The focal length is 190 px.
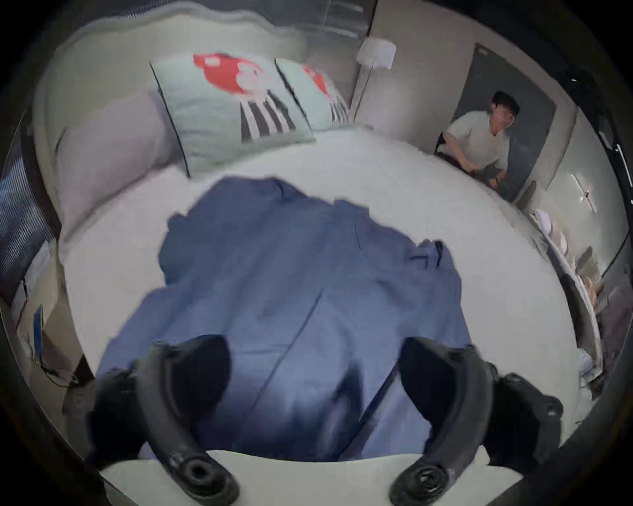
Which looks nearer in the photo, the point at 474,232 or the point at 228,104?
the point at 228,104

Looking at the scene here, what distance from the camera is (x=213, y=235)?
0.660 ft

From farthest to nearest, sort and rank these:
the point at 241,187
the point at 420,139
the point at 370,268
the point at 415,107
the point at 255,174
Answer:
the point at 420,139, the point at 415,107, the point at 255,174, the point at 241,187, the point at 370,268

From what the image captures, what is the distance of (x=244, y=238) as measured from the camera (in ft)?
0.674

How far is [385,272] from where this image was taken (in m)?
0.204

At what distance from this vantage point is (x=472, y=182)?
2.554ft

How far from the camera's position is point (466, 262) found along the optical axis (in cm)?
27.0

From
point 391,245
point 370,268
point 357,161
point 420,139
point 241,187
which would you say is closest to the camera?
point 370,268

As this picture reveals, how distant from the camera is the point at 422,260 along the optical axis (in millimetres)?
229

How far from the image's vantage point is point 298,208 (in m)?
0.249

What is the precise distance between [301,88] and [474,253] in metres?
0.815

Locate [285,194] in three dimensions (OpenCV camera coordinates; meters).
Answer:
(-0.047, -0.087, 0.268)

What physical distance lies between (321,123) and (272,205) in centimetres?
61.0

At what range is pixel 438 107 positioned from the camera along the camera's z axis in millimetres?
1534

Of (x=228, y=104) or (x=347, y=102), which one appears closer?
(x=228, y=104)

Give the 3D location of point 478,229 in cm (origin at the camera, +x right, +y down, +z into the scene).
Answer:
(42.9, -6.3, 37.6)

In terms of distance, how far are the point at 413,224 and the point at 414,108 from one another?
2482 mm

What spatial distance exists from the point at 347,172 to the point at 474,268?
1.102ft

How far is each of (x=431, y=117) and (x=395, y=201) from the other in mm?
2439

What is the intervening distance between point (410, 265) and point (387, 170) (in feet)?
1.185

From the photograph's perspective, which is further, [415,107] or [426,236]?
[415,107]

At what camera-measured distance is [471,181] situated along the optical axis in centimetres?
77.6

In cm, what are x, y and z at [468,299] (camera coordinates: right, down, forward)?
(22.4, 7.0, 21.3)
